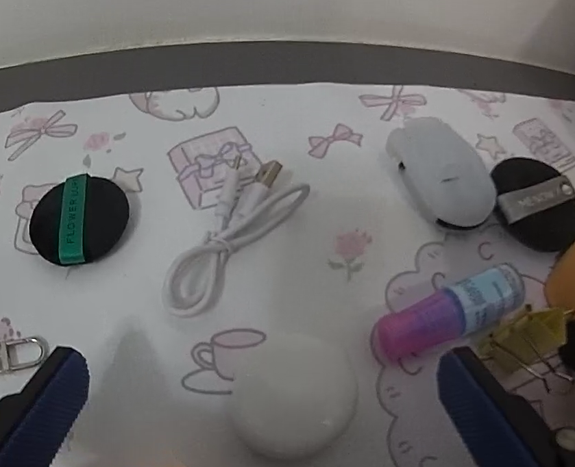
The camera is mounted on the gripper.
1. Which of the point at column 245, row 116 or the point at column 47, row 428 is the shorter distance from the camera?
point at column 47, row 428
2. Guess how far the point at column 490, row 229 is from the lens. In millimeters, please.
176
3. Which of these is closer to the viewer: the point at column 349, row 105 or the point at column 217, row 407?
point at column 217, row 407
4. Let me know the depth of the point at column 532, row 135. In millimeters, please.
221
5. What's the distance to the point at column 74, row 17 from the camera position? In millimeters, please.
206
